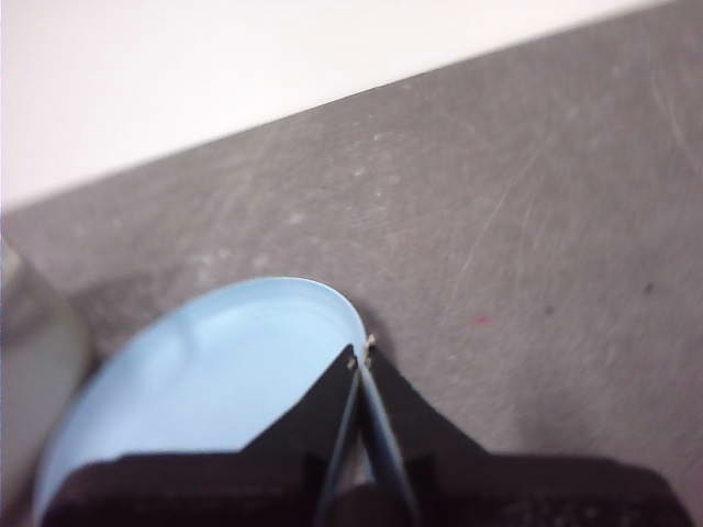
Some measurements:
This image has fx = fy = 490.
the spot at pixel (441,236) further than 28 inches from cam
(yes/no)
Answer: no
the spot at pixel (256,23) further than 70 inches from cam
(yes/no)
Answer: no
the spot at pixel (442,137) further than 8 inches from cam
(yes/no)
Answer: yes
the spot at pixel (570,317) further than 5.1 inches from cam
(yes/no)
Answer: yes
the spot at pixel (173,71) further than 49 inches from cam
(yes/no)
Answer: no
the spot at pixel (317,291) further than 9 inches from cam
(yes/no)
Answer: yes
